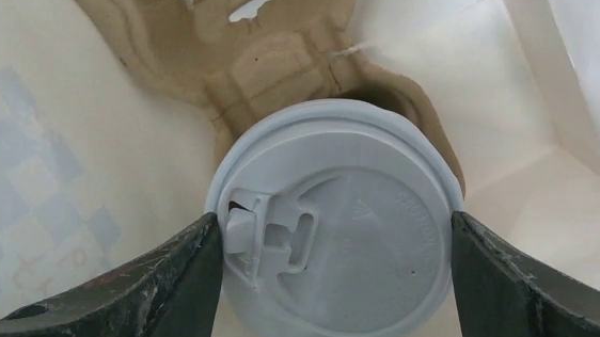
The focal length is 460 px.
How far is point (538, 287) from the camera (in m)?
0.087
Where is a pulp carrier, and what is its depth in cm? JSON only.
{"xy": [220, 7], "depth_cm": 21.9}
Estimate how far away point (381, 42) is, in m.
0.234
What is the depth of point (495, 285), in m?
0.105
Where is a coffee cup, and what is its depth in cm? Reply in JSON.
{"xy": [337, 227], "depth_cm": 14.0}
